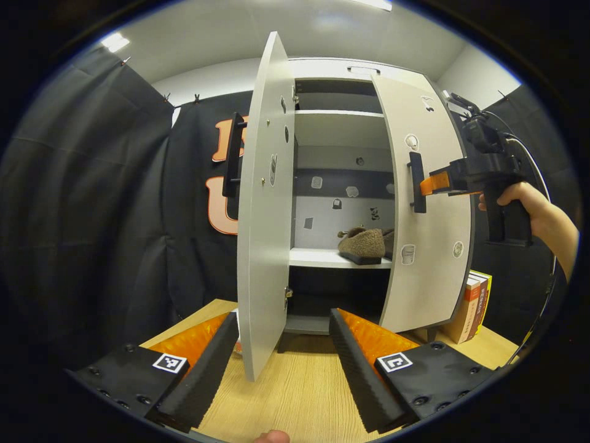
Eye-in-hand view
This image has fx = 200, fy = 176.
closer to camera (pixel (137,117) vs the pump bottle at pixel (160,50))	No pump bottle in view
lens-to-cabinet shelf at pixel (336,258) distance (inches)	19.3
